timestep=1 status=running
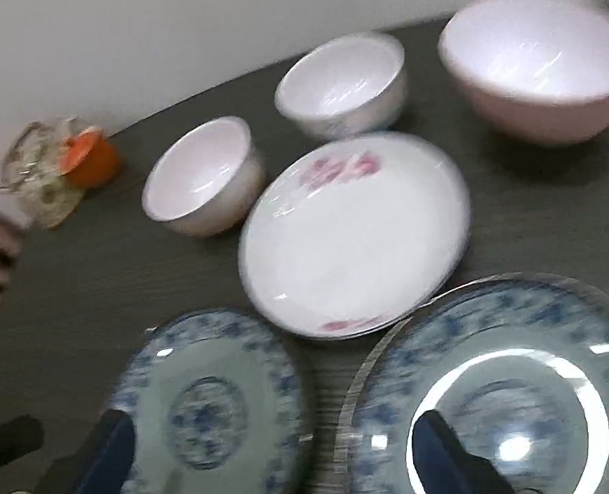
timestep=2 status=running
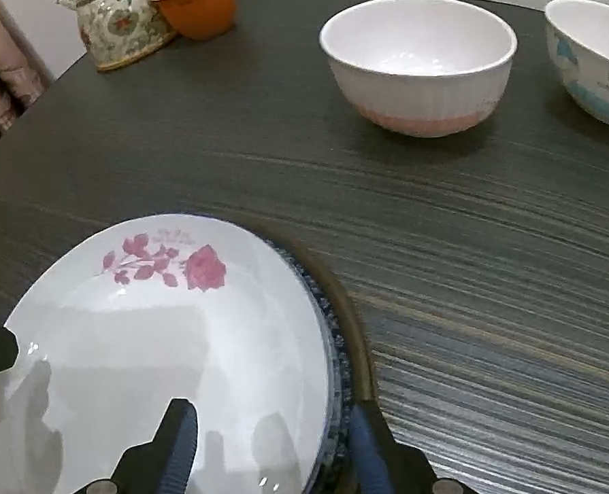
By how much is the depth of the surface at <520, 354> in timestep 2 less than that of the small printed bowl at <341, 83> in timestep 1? 22cm.
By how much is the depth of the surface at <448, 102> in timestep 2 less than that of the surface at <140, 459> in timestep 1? 9cm.
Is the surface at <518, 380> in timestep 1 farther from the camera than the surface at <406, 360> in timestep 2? Yes.
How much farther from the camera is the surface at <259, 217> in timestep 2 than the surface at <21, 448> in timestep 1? 8cm.
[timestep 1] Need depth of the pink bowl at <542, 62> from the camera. 29cm.
